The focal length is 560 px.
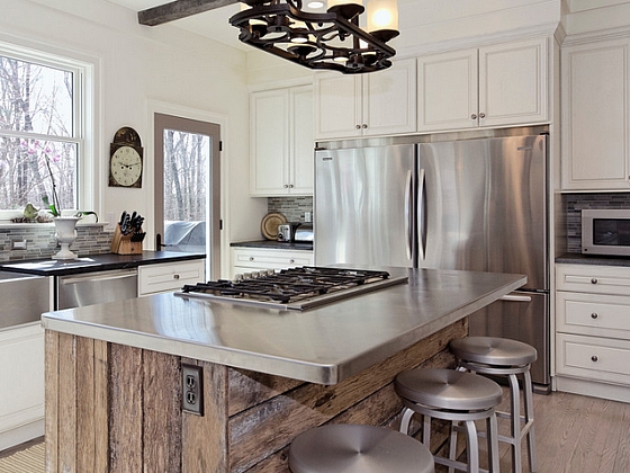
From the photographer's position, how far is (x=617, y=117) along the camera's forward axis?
3.95 m

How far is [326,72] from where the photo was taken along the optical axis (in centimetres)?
450

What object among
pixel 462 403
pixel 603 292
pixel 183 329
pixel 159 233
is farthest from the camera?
pixel 159 233

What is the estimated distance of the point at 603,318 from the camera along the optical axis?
375 centimetres

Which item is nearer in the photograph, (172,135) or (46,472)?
(46,472)

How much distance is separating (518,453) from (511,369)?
34 centimetres

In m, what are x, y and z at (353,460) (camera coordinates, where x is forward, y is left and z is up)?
(1.43, -0.09, -0.55)

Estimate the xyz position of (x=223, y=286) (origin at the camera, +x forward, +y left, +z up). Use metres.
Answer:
(2.06, 0.34, -0.18)

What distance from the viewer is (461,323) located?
3.09 metres

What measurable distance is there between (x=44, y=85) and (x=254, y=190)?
7.52ft

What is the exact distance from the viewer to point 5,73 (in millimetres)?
3434

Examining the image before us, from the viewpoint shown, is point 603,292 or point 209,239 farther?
point 209,239

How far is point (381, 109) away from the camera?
14.2 ft

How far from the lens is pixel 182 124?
15.4ft

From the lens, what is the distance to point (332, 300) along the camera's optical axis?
6.19ft

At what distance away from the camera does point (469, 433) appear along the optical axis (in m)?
1.97

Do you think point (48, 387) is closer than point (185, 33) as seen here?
Yes

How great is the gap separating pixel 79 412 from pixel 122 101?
3.07 m

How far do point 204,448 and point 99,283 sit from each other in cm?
208

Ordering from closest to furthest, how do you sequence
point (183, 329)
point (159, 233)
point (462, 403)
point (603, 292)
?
point (183, 329)
point (462, 403)
point (603, 292)
point (159, 233)

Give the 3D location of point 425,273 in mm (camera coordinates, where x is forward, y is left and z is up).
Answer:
(2886, -550, -181)

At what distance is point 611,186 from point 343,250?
74.9 inches

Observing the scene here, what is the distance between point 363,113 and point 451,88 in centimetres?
68
